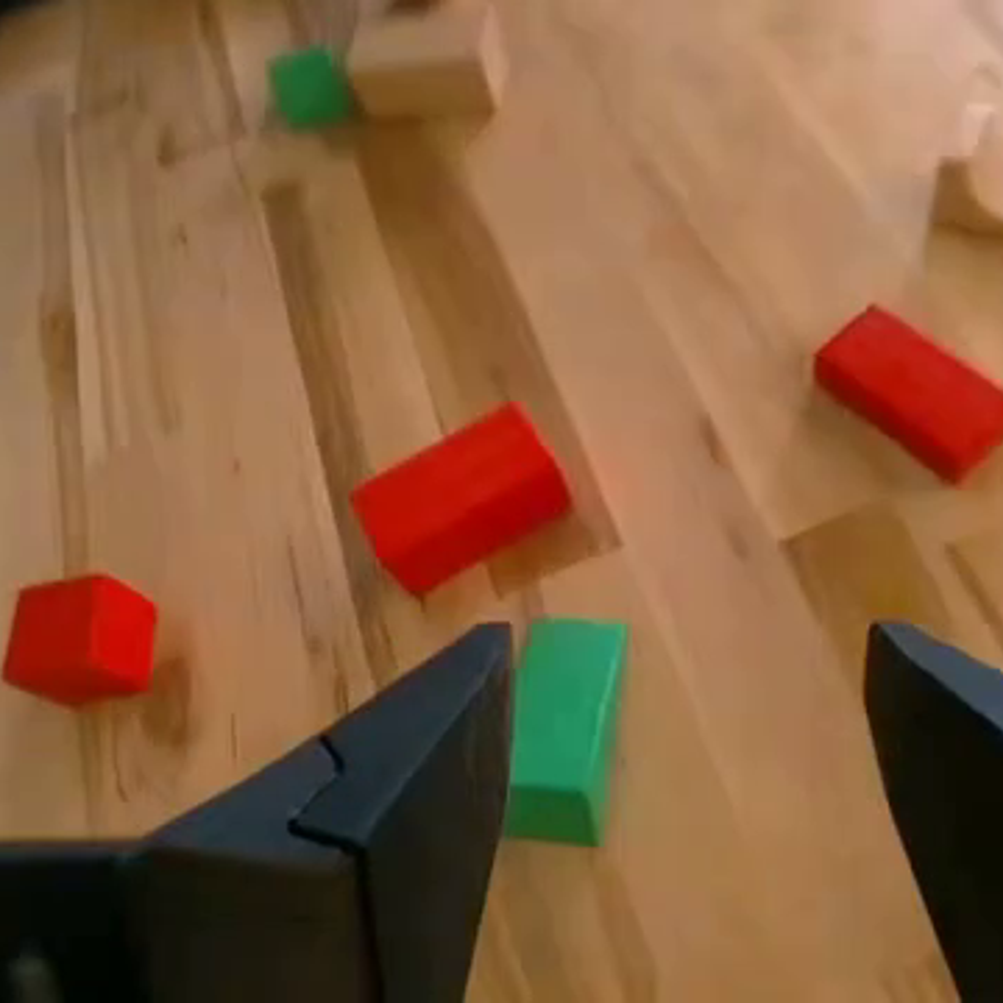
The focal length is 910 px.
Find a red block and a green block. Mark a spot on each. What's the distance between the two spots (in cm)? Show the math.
Red block: pixel (461, 497), depth ≈ 27.5 cm
Green block: pixel (564, 728), depth ≈ 24.7 cm
Offset across the image ≈ 7.1 cm
Depth offset = 27.5 - 24.7 = 2.8 cm
Distance = √(offset across the image² + depth offset²) = √(7.1² + 2.8²) = 7.6 cm
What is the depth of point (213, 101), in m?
0.438
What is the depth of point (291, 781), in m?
0.067
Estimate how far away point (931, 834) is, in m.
0.089
